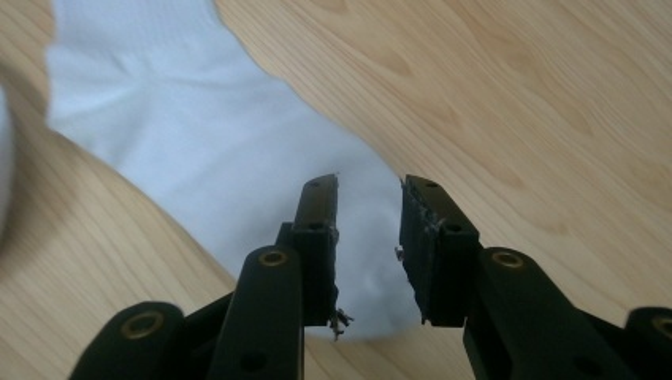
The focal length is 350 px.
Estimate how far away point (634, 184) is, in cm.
19.5
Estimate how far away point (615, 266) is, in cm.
18.2
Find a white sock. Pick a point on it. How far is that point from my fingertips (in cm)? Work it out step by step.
Where the fingertips would meet: at (362, 209), depth ≈ 11.2 cm
White sock: at (168, 105), depth ≈ 16.2 cm
Ahead = object depth − fingertip depth = 16.2 − 11.2 = 5.0 cm
Right of the fingertips ≈ -8.7 cm
Down from the fingertips ≈ -4.6 cm
Distance = √(ahead² + right² + down²) = √(5.0² + (-8.7)² + (-4.6)²) = 11.0 cm
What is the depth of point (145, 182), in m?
0.153
